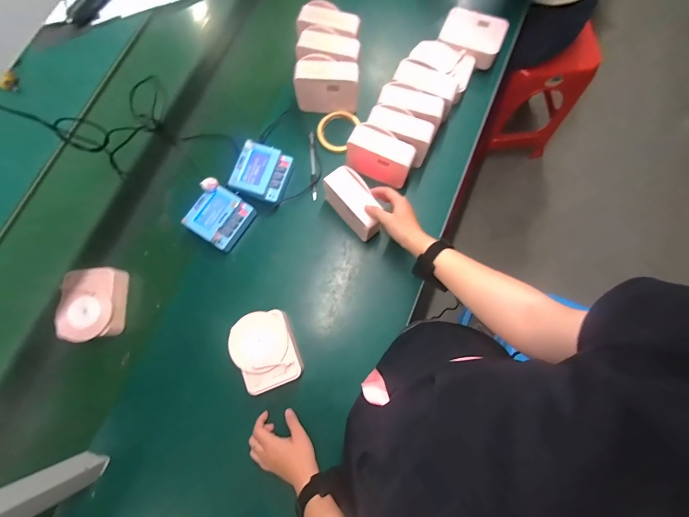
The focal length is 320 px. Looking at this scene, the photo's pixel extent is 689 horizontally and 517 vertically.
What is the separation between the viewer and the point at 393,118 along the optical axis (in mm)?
602

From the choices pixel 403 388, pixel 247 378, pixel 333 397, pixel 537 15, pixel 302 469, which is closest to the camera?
pixel 403 388

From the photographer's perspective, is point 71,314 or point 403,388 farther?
point 71,314

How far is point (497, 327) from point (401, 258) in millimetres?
285

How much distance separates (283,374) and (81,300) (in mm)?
399

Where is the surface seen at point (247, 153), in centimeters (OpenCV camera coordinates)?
(-19.4, -21.0, 64.2)

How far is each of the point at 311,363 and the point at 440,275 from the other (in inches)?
12.20

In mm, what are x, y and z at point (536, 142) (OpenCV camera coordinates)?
(814, -493, 1358)

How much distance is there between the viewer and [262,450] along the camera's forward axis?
20.92 inches

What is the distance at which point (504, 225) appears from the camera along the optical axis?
1.568m

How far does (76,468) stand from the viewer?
527mm

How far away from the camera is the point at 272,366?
554 mm

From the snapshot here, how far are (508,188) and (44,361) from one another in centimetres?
172.0

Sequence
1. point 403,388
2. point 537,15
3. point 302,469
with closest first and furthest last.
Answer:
1. point 403,388
2. point 302,469
3. point 537,15

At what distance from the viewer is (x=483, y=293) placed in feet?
1.434

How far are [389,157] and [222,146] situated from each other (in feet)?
1.191

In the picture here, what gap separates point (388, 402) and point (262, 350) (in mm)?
251

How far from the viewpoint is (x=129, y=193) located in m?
0.691

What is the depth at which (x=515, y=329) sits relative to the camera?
39.5 centimetres

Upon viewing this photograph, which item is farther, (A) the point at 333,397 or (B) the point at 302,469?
(A) the point at 333,397

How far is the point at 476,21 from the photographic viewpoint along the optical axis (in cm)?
69.5

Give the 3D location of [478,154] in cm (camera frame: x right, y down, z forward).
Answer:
(52.6, -40.8, 125.8)

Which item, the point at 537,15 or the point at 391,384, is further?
the point at 537,15
